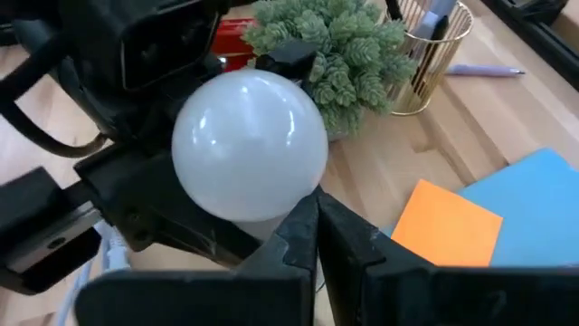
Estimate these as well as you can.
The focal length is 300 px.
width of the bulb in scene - 5.8 cm.
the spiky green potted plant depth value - 22.7 cm.
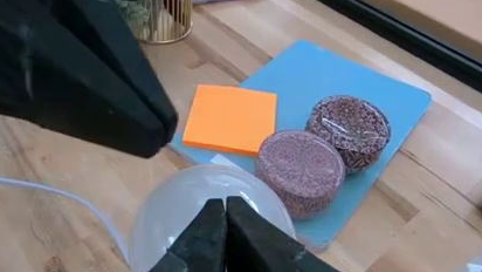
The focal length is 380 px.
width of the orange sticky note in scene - 7.7 cm.
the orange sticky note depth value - 33.4 cm.
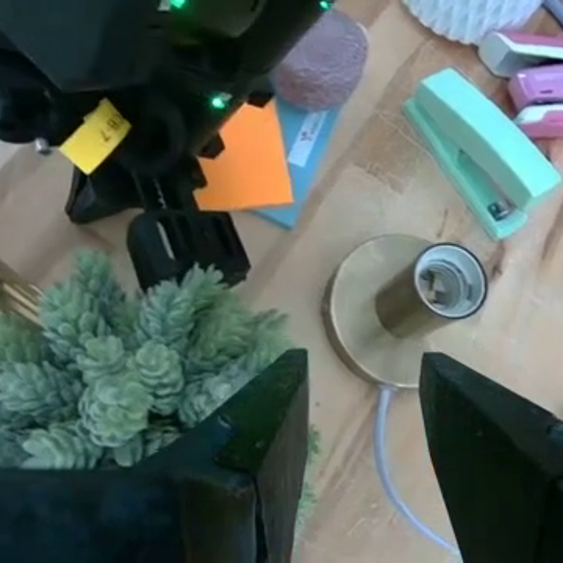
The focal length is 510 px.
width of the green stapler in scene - 5.4 cm.
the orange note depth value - 31.9 cm.
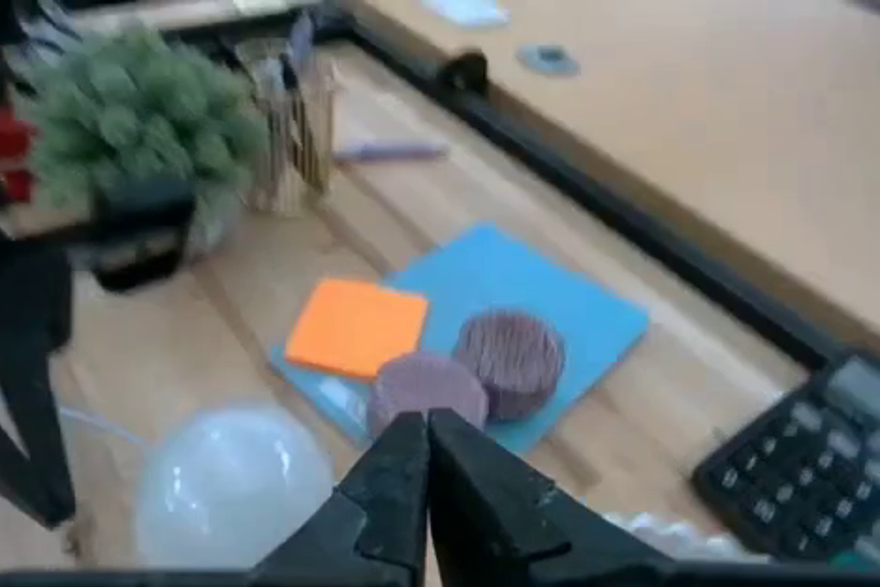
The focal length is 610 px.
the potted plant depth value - 35.0 cm.
